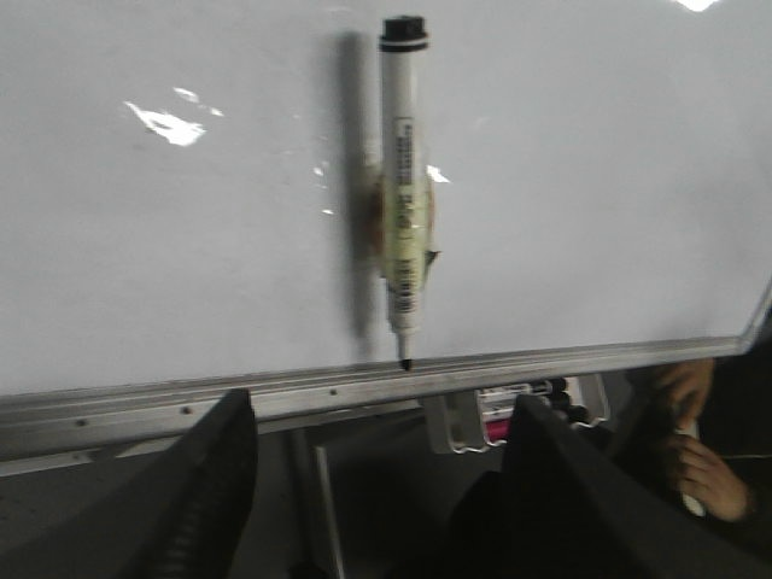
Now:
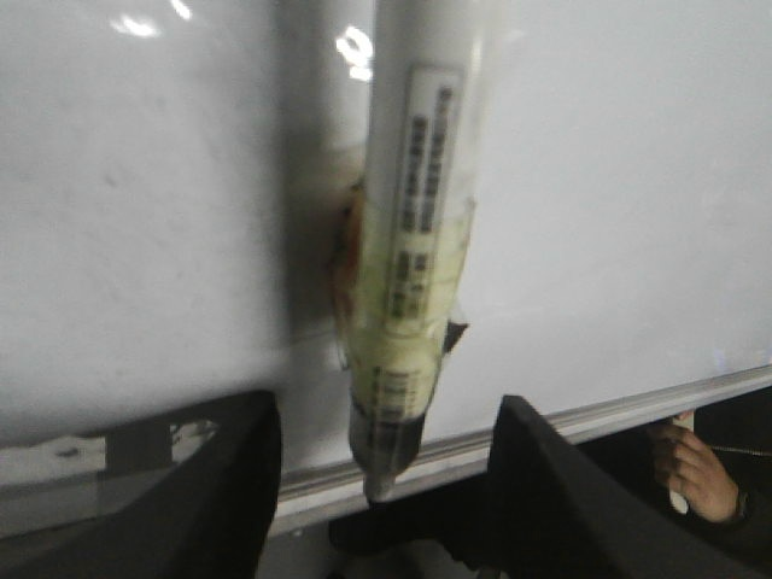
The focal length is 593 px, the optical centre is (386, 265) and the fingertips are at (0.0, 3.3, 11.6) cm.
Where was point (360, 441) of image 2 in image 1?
[392, 310]
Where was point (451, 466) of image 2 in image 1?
[453, 378]
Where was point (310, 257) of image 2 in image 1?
[359, 221]
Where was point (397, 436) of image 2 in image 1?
[409, 300]
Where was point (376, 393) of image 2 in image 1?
[396, 275]
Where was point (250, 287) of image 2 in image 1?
[333, 235]
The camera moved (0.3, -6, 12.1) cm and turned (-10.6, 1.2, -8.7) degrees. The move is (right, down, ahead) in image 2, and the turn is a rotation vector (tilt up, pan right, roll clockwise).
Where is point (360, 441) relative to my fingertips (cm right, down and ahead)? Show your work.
Same point in image 1: (392, 310)
Lens distortion: small
Corrected for the turn = (392, 310) rotated by (10.6, -1.2, 8.7) degrees = (381, 200)
Parallax in y = 200 - 441 = -241 px
Pixels from centre = 200 - 265 = -65 px
Depth = (focal length * move down - pixels from centre * move ahead) / parallax = (593 * (-6) - (-65) * 12.1) / (-241) = (-3558 - (-786.5)) / (-241) = -2771.5 / (-241) = 11.5 cm
Right of the camera = (x - centre x) * depth / focal length = (360 - 386) * 11.5 / 593 = -0.5 cm
Down from the camera = (y - centre y) * depth / focal length = (441 - 265) * 11.5 / 593 = 3.4 cm
From the fingertips = (right, down, depth) - fingertips = (-0.5, 3.4, 11.5) - (0.0, 3.3, 11.6) = (-0.5, 0.1, -0.1) cm
Between the fingers? yes
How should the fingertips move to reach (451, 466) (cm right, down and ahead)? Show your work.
Same point in image 1: (453, 378)
Lens distortion: small
Corrected for the turn = (453, 378) rotated by (10.6, -1.2, 8.7) degrees = (430, 275)
Parallax in y = 275 - 466 = -191 px
Pixels from centre = 275 - 265 = 10 px
Depth = (focal length * move down - pixels from centre * move ahead) / parallax = (593 * (-6) - 10 * 12.1) / (-191) = (-3558 - 121) / (-191) = -3679 / (-191) = 19.3 cm
Right of the camera = (x - centre x) * depth / focal length = (451 - 386) * 19.3 / 593 = 2.1 cm
Down from the camera = (y - centre y) * depth / focal length = (466 - 265) * 19.3 / 593 = 6.5 cm
From the fingertips = (right, down, depth) - fingertips = (2.1, 6.5, 19.3) - (0.0, 3.3, 11.6) = (2.1, 3.2, 7.7) cm
Between the fingers? no
